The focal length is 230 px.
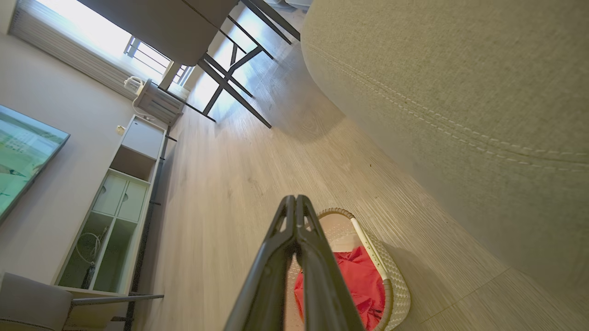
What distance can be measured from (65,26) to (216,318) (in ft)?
12.633

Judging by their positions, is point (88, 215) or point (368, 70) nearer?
point (368, 70)

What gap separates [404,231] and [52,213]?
241.2cm

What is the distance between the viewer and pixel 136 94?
3063 millimetres

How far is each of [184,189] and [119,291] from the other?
30.13 inches

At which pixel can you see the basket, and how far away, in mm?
(396,288), 339 mm

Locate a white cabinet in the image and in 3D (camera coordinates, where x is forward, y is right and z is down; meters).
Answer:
[124,202], at (1.687, -1.274, 0.293)

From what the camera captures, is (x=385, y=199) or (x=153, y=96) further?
(x=153, y=96)

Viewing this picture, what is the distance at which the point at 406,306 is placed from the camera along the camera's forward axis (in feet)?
1.225

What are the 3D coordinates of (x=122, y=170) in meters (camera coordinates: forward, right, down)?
(2.166, -1.647, 0.066)

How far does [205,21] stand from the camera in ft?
2.665

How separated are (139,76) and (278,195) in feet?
10.860

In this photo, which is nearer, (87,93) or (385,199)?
(385,199)

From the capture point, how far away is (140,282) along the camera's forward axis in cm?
167.2

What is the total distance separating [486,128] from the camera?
0.530 feet

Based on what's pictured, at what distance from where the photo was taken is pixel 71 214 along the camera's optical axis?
1.756 metres

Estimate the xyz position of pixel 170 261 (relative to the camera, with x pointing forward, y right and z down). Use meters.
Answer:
(1.386, -0.757, 0.602)

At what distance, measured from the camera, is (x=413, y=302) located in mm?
415

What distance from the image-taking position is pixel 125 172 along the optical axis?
2180mm
